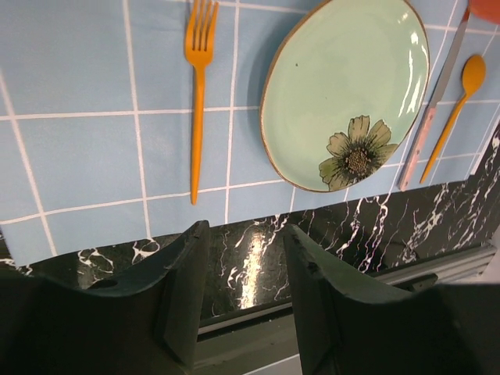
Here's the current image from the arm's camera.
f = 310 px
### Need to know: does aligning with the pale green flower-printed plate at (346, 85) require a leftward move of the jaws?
No

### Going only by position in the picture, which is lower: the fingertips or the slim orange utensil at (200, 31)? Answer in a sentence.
In the picture, the fingertips appear lower than the slim orange utensil at (200, 31).

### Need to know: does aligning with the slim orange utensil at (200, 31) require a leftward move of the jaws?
Yes

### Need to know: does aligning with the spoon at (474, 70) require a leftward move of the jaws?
No

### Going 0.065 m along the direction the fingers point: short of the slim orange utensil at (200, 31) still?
Yes

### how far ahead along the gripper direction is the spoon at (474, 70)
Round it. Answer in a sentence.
Counting only the direction the gripper points, the spoon at (474, 70) is ahead of the jaw tips by 11 in.

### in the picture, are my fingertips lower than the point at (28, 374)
No.

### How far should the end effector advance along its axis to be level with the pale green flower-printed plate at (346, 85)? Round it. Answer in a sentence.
Along the tool axis, the pale green flower-printed plate at (346, 85) sits beyond the tool tip by 8 in.

